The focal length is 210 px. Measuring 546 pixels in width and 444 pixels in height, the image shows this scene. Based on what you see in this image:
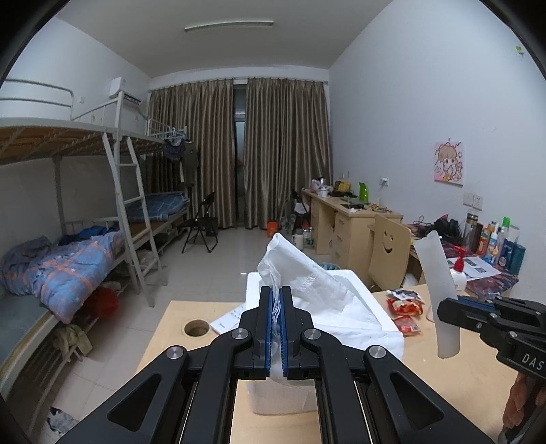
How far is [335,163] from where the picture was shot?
3057 mm

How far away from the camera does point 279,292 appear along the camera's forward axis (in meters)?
0.109

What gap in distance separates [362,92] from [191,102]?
2583mm

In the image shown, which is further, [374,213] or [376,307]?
[374,213]

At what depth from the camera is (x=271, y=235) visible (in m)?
3.052

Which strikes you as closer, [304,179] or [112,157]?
[112,157]

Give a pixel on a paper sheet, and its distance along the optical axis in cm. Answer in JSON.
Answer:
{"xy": [227, 319], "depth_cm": 39.3}

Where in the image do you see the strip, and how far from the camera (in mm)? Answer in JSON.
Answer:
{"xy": [437, 263], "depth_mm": 106}

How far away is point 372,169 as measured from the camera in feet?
6.566

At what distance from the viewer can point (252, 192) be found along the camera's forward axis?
3277 mm

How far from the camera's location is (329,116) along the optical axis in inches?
119.82

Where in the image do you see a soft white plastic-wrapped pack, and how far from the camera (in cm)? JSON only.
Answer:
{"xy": [307, 273], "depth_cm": 11.9}

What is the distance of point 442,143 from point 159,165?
12.176 ft

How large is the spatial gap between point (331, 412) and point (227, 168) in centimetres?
339.4

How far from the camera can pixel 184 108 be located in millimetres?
2738

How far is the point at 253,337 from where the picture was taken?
7.7cm

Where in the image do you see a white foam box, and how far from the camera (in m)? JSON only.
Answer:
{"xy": [253, 283], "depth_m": 0.284}

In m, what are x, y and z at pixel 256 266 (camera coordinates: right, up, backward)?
(-0.191, -0.305, -2.200)

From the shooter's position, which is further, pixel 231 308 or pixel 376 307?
pixel 231 308

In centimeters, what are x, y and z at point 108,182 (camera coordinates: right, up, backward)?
(-217.9, 72.1, -204.9)

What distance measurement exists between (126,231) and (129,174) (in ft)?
6.572
